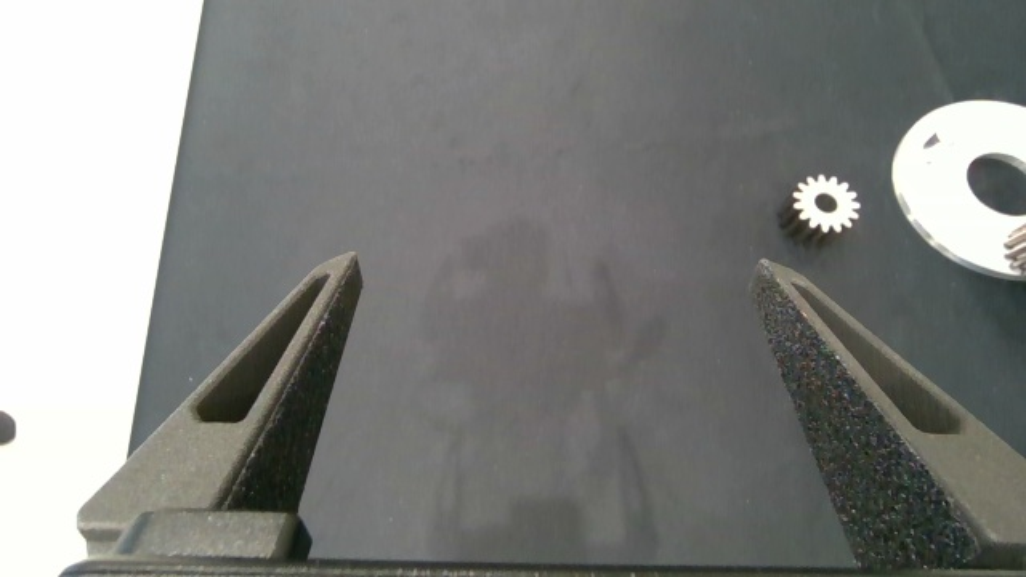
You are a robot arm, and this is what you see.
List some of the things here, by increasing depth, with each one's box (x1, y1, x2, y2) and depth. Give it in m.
- small metal gear: [1004, 224, 1026, 274], 0.341 m
- small metal gear: [779, 175, 861, 240], 0.349 m
- white ring plate: [893, 101, 1026, 280], 0.371 m

